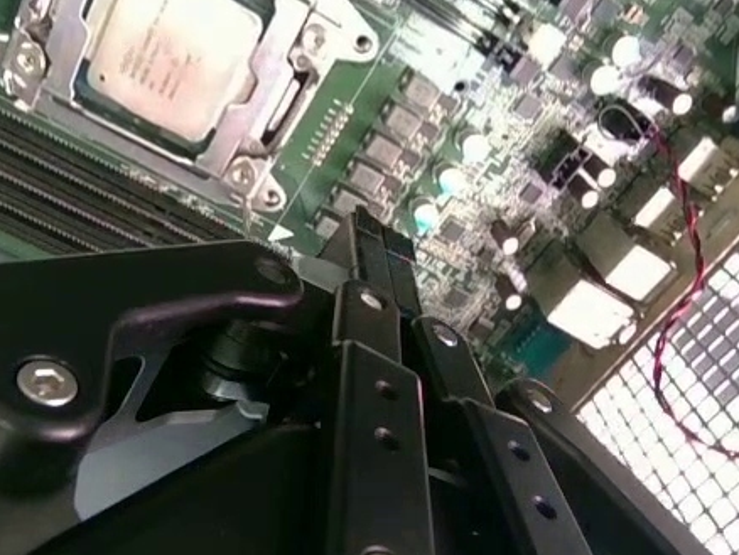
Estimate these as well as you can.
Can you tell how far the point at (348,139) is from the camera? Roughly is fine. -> 210 mm.
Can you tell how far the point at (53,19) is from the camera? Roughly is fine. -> 180 mm.
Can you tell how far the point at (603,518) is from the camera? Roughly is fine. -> 102 mm.
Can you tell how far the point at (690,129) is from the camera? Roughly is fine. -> 212 mm.
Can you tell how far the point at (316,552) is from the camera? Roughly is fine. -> 66 mm.
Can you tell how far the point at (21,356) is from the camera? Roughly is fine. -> 70 mm.
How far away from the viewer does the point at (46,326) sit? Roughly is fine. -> 76 mm.
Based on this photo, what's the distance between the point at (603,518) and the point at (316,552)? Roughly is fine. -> 54 mm.
